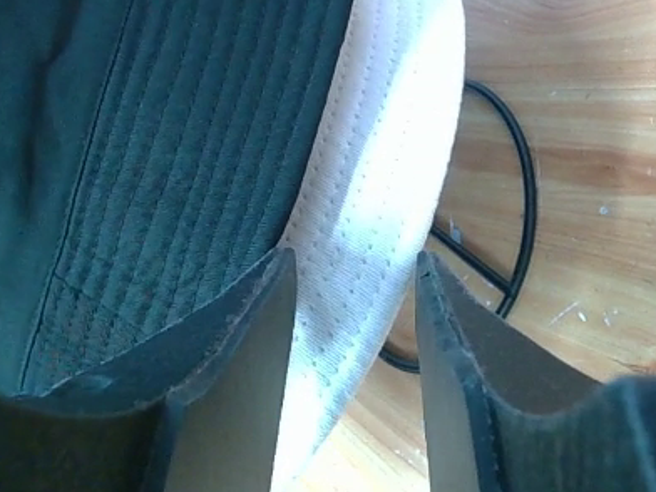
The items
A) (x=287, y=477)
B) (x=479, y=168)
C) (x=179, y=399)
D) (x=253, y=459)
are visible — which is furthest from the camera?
(x=479, y=168)

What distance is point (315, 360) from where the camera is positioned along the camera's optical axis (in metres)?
0.155

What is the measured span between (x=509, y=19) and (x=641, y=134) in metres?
0.094

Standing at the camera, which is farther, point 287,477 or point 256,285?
point 287,477

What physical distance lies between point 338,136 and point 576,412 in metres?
0.125

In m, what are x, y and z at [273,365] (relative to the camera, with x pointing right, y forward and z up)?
(-0.010, 0.127, -0.022)

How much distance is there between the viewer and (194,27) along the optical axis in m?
0.169

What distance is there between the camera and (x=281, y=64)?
0.530 ft

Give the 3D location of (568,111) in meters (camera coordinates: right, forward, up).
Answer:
(0.097, 0.252, 0.054)

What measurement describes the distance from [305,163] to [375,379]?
207mm

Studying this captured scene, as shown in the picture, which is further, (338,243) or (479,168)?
(479,168)

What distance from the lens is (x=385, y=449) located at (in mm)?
329

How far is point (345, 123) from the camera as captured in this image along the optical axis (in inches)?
6.24

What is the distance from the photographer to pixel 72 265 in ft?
0.568

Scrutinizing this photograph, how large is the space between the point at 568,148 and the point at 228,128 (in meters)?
0.149

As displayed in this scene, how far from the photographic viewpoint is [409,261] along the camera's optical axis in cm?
14.9

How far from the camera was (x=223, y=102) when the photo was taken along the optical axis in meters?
0.165

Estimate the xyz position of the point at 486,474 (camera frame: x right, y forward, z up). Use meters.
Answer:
(0.014, 0.060, -0.021)

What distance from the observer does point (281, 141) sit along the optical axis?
15.9 cm

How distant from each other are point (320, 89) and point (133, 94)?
50mm

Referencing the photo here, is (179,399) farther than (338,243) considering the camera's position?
No

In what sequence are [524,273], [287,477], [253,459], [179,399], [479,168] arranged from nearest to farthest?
[179,399] < [253,459] < [287,477] < [524,273] < [479,168]

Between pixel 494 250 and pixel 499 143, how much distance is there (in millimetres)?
48
